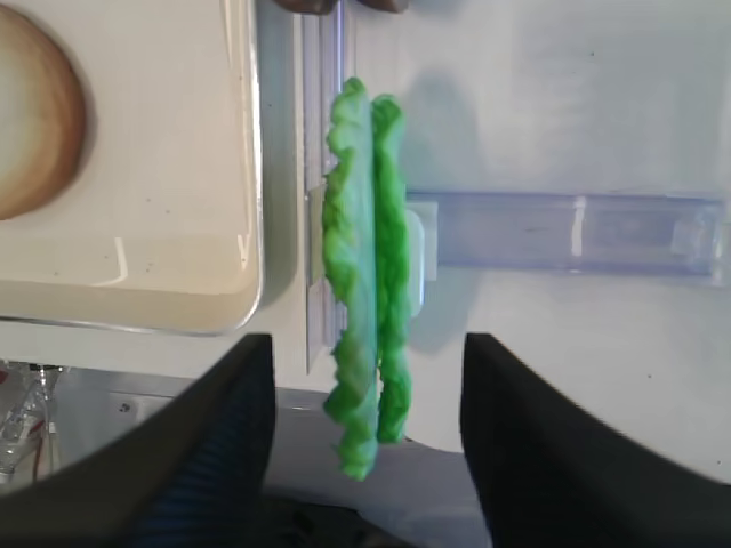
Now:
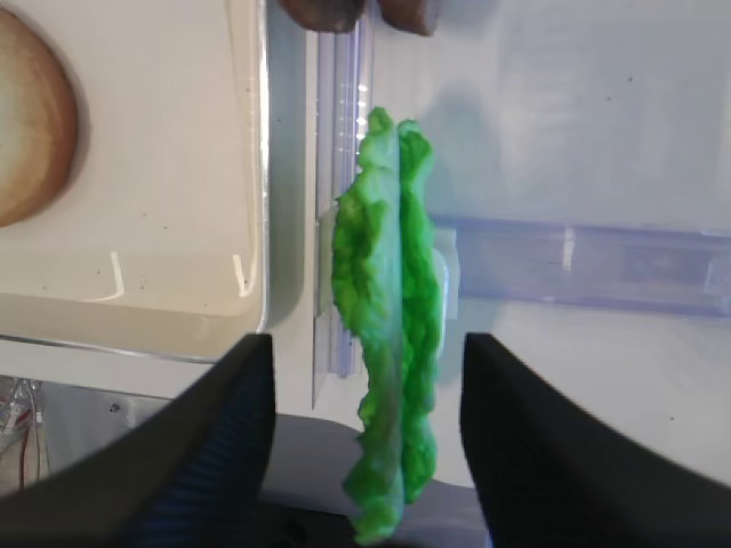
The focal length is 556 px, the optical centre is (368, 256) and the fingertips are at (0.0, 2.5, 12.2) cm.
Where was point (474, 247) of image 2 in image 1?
[454, 218]
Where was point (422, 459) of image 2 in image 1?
[397, 391]
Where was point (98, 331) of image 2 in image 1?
[106, 310]
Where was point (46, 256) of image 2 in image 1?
[56, 243]
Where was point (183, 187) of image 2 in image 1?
[183, 172]
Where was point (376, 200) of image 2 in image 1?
[346, 147]
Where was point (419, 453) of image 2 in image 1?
[395, 385]
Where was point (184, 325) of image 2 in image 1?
[187, 304]
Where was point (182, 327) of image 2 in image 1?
[185, 305]
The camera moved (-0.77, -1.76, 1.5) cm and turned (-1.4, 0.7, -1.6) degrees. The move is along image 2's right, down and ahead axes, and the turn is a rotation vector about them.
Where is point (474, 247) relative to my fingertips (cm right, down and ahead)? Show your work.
Same point in image 1: (454, 218)
Lens distortion: small
Without the rotation = (454, 218) rotated by (1.4, -0.7, 1.6) degrees = (448, 207)
Shift in y = 207 - 247 = -40 px
Pixels from centre = 207 - 256 = -49 px
Depth = (focal length * move down - pixels from centre * move ahead) / shift = (556 * (-1.76) - (-49) * 1.5) / (-40) = (-978.56 - (-73.5)) / (-40) = -905.06 / (-40) = 22.6 cm
Right of the camera = (x - centre x) * depth / focal length = (474 - 368) * 22.6 / 556 = 4.3 cm
Down from the camera = (y - centre y) * depth / focal length = (247 - 256) * 22.6 / 556 = -0.4 cm
From the fingertips = (right, down, depth) - fingertips = (4.3, -0.4, 22.6) - (0.0, 2.5, 12.2) = (4.3, -2.9, 10.4) cm
Is that point where the fingertips would close? no
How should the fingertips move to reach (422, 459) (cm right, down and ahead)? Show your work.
Same point in image 1: (397, 391)
Lens distortion: small
Without the rotation = (397, 391) rotated by (1.4, -0.7, 1.6) degrees = (386, 377)
Shift in y = 377 - 459 = -82 px
Pixels from centre = 377 - 256 = 121 px
Depth = (focal length * move down - pixels from centre * move ahead) / shift = (556 * (-1.76) - 121 * 1.5) / (-82) = (-978.56 - 181.5) / (-82) = -1160.06 / (-82) = 14.1 cm
Right of the camera = (x - centre x) * depth / focal length = (422 - 368) * 14.1 / 556 = 1.4 cm
Down from the camera = (y - centre y) * depth / focal length = (459 - 256) * 14.1 / 556 = 5.1 cm
From the fingertips = (right, down, depth) - fingertips = (1.4, 5.1, 14.1) - (0.0, 2.5, 12.2) = (1.4, 2.6, 1.9) cm
Is that point where the fingertips would close? no
